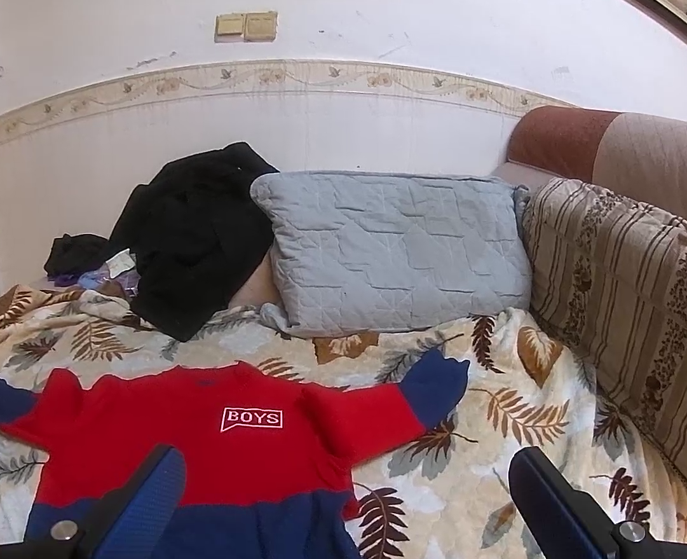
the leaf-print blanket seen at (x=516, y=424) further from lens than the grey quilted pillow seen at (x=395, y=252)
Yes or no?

no

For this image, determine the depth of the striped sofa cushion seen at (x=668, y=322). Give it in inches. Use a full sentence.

From where the picture was taken, the striped sofa cushion seen at (x=668, y=322) is about 17.6 in away.

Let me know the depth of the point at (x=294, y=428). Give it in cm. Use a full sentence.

The point at (x=294, y=428) sits 50.6 cm from the camera.

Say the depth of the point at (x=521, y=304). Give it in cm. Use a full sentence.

In this image, the depth of the point at (x=521, y=304) is roughly 81.0 cm.

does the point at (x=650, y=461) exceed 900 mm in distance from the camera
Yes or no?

no

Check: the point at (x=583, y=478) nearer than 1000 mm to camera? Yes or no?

yes

